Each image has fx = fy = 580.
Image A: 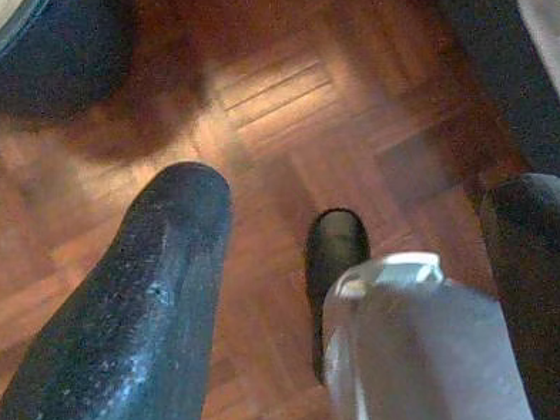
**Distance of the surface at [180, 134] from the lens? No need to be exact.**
Around 64 cm.

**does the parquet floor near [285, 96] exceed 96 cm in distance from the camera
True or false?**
False.

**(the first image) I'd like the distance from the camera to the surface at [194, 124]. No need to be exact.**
Around 64 cm.

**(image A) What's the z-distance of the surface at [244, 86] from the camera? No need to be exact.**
Around 64 cm.

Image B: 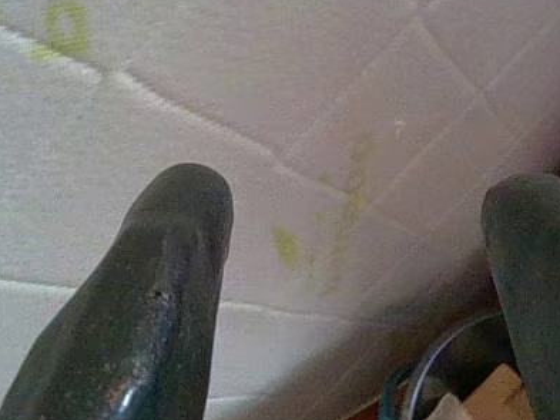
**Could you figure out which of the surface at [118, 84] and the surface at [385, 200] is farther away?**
The surface at [385, 200].

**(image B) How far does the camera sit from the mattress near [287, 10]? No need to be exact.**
Around 23 cm.

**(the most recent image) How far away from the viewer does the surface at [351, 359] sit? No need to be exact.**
Around 63 cm.

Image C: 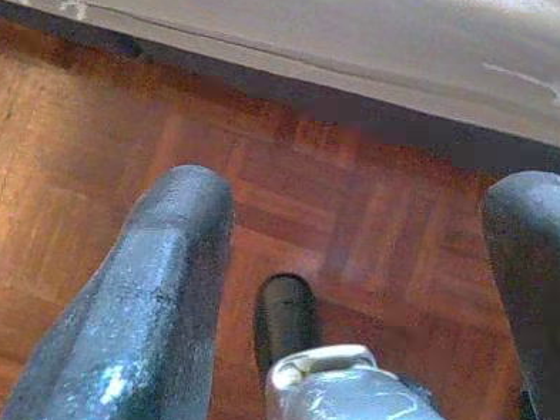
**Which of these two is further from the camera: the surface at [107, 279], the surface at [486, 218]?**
The surface at [486, 218].

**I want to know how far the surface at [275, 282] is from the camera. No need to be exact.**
Around 68 cm.

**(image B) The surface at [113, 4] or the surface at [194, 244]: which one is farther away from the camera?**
The surface at [113, 4].

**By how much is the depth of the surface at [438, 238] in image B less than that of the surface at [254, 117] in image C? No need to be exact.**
19 cm.

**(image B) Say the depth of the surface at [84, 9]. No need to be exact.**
Around 19 cm.

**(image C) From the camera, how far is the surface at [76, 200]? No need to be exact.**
Around 69 cm.

